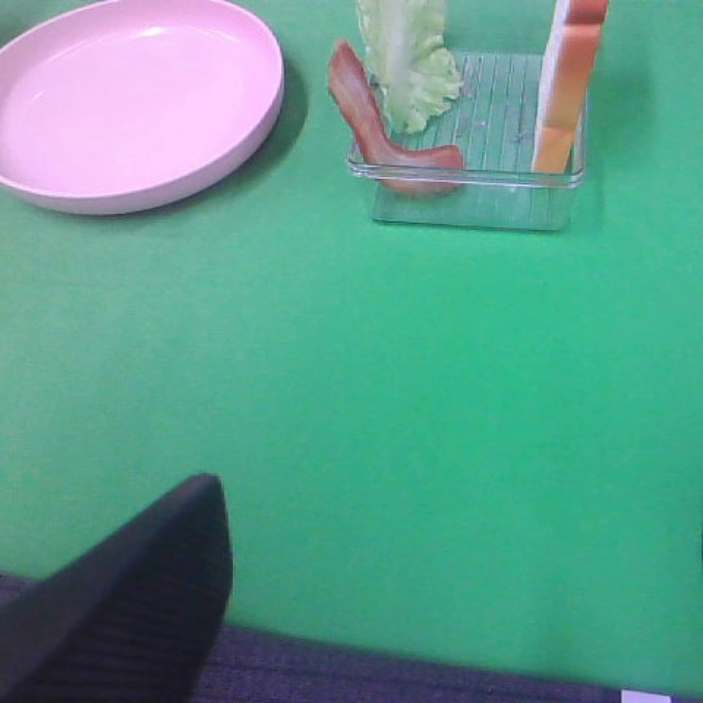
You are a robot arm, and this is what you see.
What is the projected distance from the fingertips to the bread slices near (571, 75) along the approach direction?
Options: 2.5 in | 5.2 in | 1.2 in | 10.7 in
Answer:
10.7 in
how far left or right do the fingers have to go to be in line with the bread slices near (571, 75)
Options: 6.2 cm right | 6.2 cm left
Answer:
6.2 cm right
